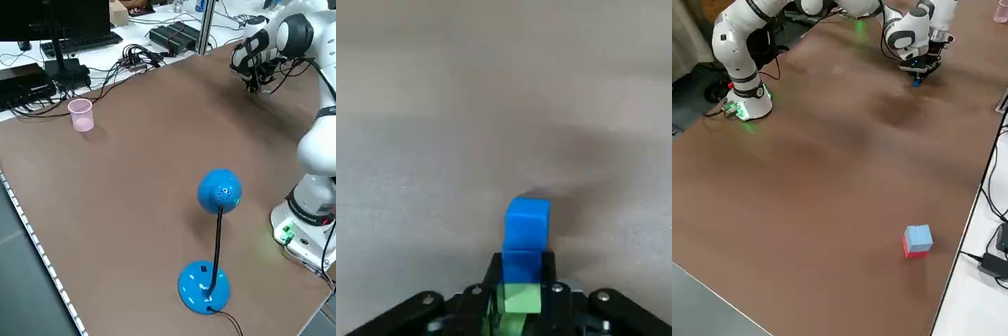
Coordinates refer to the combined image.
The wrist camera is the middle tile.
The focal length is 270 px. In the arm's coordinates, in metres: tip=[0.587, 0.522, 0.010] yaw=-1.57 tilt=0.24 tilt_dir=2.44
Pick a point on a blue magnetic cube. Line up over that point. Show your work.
Blue magnetic cube: pixel (527, 218)
Where the gripper would land: (525, 264)
Offset right in the image ≈ 0.006 m
Offset up in the image ≈ 0.039 m
Image right, in the arm's axes = (cos(yaw), sin(yaw)) = (cos(-1.57), sin(-1.57)) = (0.001, -1.000)
Image up, in the arm's axes = (-sin(yaw), cos(yaw)) = (1.000, 0.001)
Move = offset right · image right + offset up · image up = 0.006 · (0.001, -1.000) + 0.039 · (1.000, 0.001) = (0.039, -0.006) m
Goal = tip + move = (0.587, 0.522) + (0.039, -0.006) = (0.626, 0.516) m
Length of the move = √(0.039² + (-0.006)²) = 0.039 m
Lined up already (within 0.02 m)? 0.039 ≥ 0.02, so no
